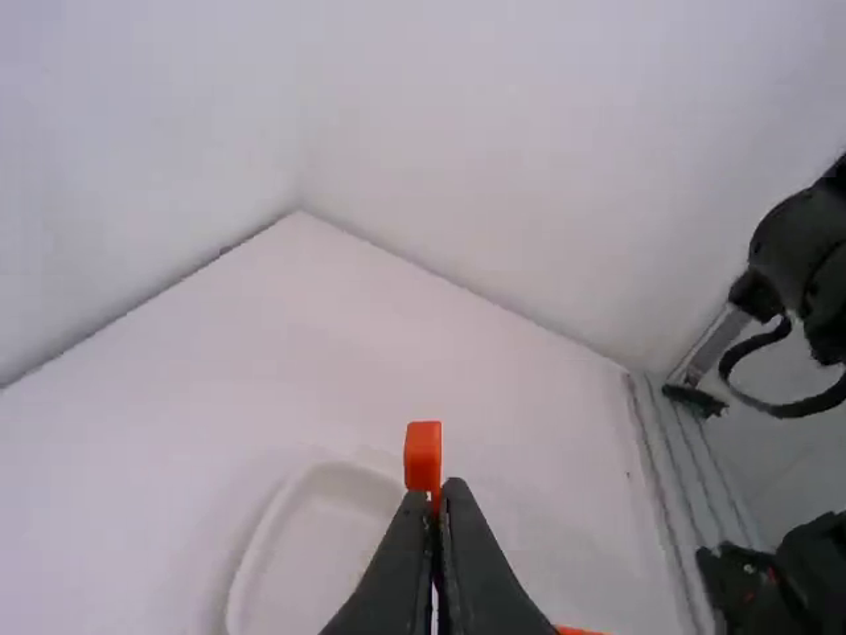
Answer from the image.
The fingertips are 31.8 centimeters off the table.
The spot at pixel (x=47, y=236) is 11.8 centimeters above the table.
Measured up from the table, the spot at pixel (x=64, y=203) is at 14.4 centimeters.
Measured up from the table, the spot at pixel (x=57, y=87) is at 24.0 centimeters.
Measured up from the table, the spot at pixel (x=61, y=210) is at 13.9 centimeters.
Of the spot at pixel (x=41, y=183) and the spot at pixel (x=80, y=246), the spot at pixel (x=41, y=183) is higher.
